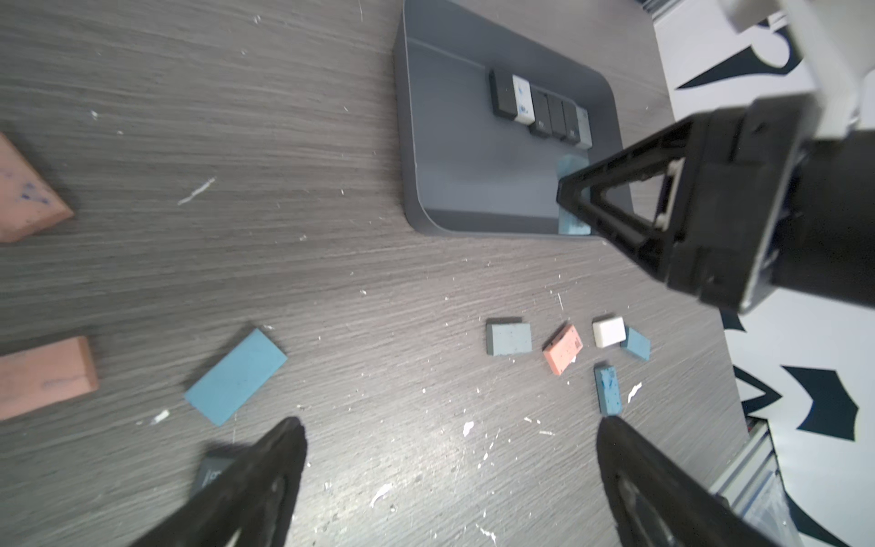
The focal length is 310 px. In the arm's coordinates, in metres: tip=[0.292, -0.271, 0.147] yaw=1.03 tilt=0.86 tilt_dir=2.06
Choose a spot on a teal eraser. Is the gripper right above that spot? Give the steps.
Teal eraser: pixel (244, 369)
Where the gripper would land: (345, 386)
Gap right in the image ~ -0.059 m
Gap up in the image ~ 0.012 m
Image right, in the arm's axes = (cos(yaw), sin(yaw)) = (cos(1.03), sin(1.03)) = (0.515, 0.857)
Image up, in the arm's axes = (-sin(yaw), cos(yaw)) = (-0.857, 0.515)
Move = gap right * image right + gap up * image up = -0.059 * (0.515, 0.857) + 0.012 * (-0.857, 0.515) = (-0.041, -0.044) m
New position = tip + move = (0.292, -0.271) + (-0.041, -0.044) = (0.251, -0.315) m
Distance to move = sqrt((-0.041)**2 + (-0.044)**2) = 0.060 m
Lined up (within 0.02 m)? 0.060 >= 0.02, so no
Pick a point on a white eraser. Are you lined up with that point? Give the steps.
White eraser: pixel (521, 84)
Where the gripper would land: (345, 386)
Gap right in the image ~ 0.159 m
Gap up in the image ~ 0.281 m
Image right, in the arm's axes = (cos(yaw), sin(yaw)) = (cos(1.03), sin(1.03)) = (0.515, 0.857)
Image up, in the arm's axes = (-sin(yaw), cos(yaw)) = (-0.857, 0.515)
Move = gap right * image right + gap up * image up = 0.159 * (0.515, 0.857) + 0.281 * (-0.857, 0.515) = (-0.159, 0.281) m
New position = tip + move = (0.292, -0.271) + (-0.159, 0.281) = (0.133, 0.010) m
Distance to move = sqrt((-0.159)**2 + 0.281**2) = 0.323 m
Lined up (within 0.02 m)? 0.323 >= 0.02, so no
